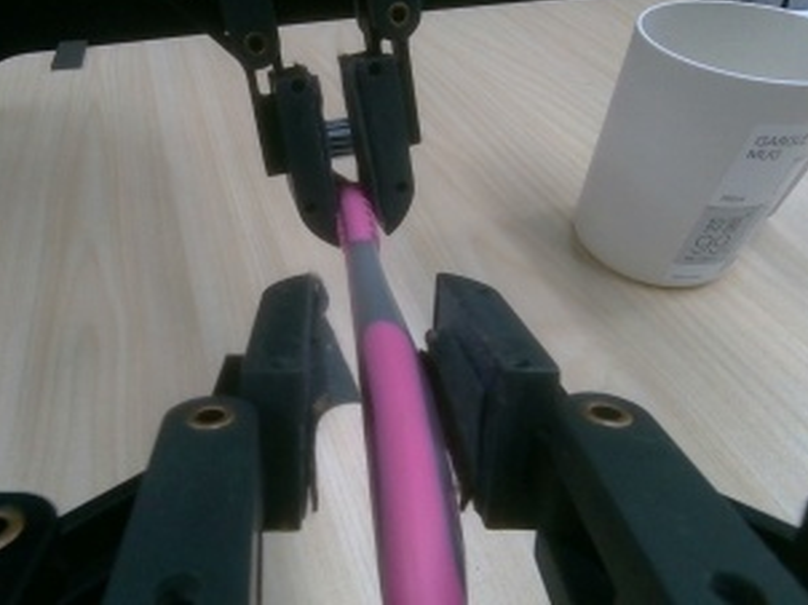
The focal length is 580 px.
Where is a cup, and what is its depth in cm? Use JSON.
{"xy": [747, 100], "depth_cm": 19.0}
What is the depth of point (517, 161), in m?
0.33
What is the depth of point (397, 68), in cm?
13.1
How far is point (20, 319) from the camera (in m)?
0.24
